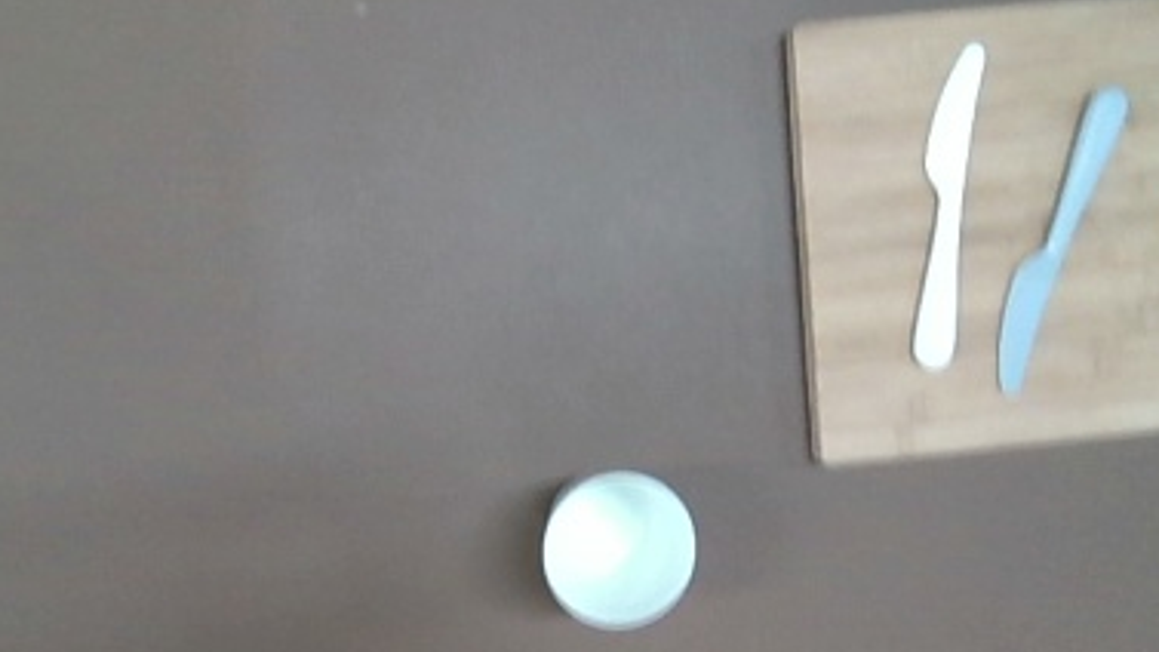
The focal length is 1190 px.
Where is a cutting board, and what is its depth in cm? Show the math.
Location: (1154, 345)
Opposite edges: (1078, 1), (1114, 434)
Size in the image = sqrt((1114 - 1078)^2 + (434 - 1)^2) = 434 px
Actual size ≈ 23.9 cm
Distance = focal length * actual size / size in the image = 1190 * 23.9 / 434 = 65.5 cm
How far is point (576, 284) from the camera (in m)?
0.659
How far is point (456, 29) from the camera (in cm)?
63.8
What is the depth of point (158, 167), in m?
0.638
